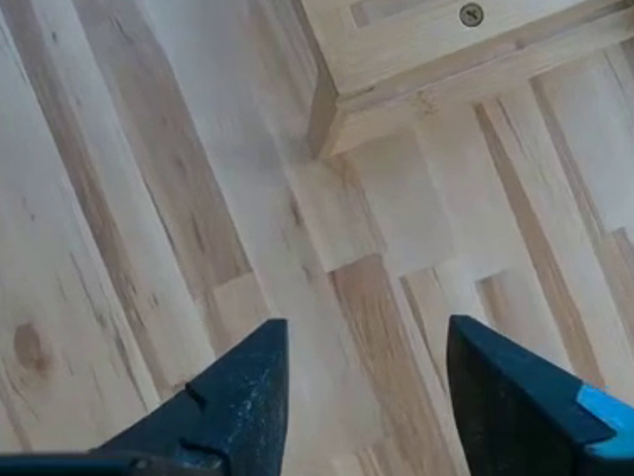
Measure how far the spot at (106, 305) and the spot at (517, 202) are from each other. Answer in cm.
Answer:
Approx. 28.4 cm.
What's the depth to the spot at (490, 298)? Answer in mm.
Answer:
Approx. 371 mm.
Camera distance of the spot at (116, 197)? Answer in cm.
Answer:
Approx. 35.8 cm.
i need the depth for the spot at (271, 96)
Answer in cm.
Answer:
Approx. 36.5 cm.
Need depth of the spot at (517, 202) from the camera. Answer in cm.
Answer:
Approx. 37.3 cm.
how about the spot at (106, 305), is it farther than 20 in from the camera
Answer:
No.
